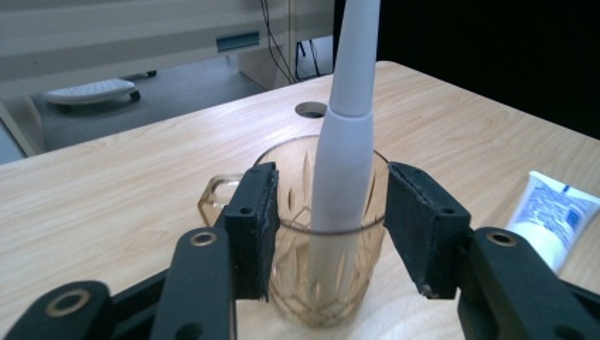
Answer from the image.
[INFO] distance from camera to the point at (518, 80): 0.92 m.
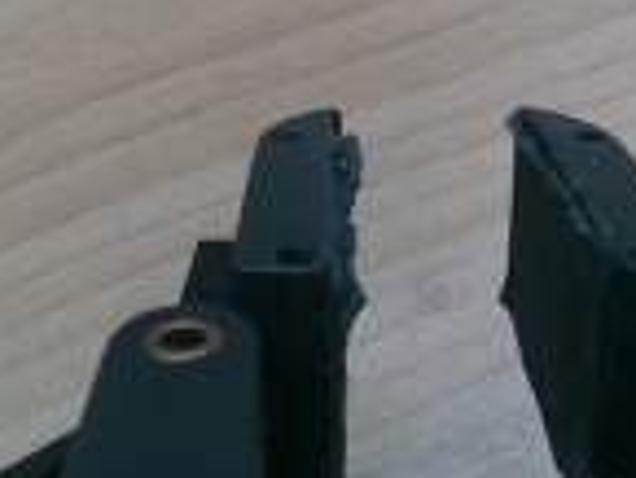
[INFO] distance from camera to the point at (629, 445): 0.08 m.
